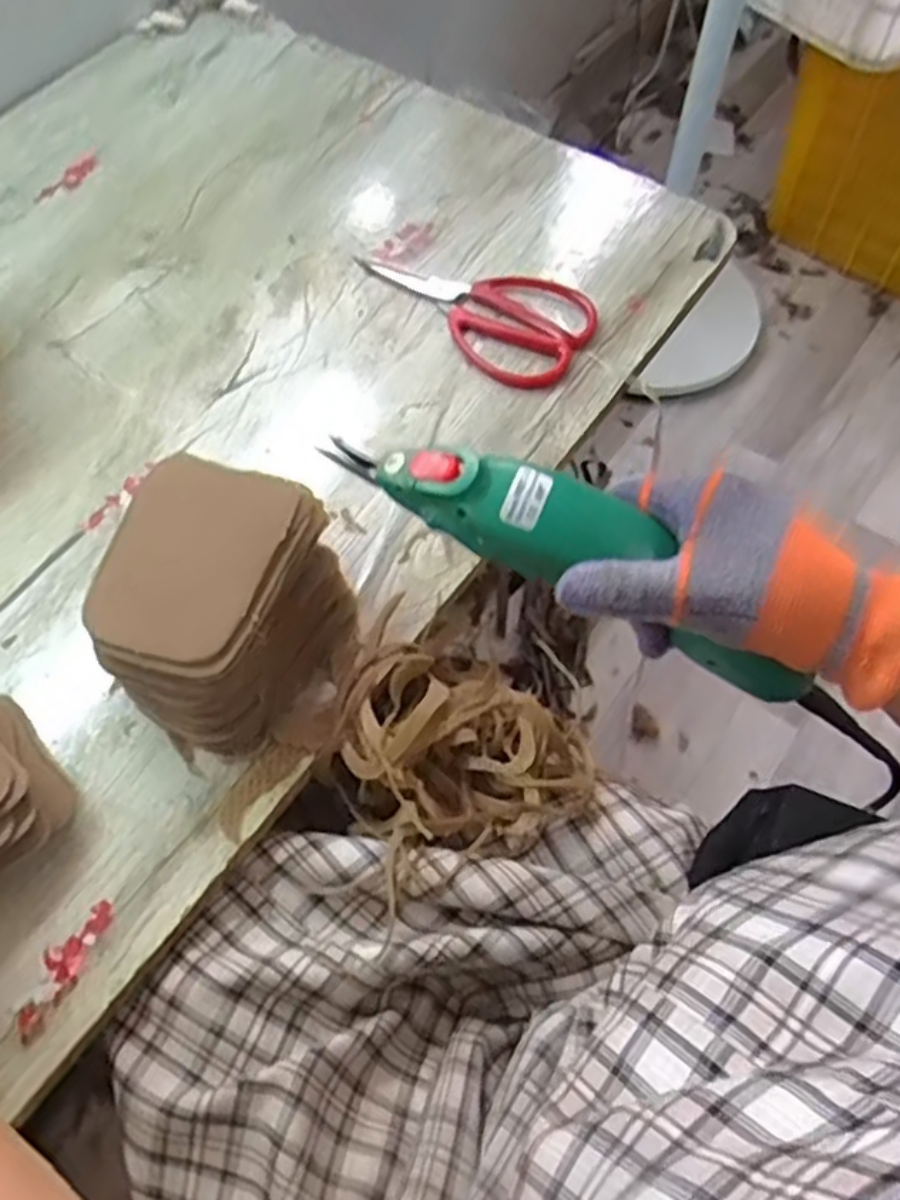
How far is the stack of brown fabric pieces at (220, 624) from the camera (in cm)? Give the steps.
Edge pixels: (126, 695), (320, 500)
True size: about 15.1 cm
Size in pixels = sqrt((320 - 126)^2 + (695 - 500)^2) = 275 px
Focal length: about 850 px
Distance = focal length * true size / size in pixels = 850 * 15.1 / 275 = 46.7 cm
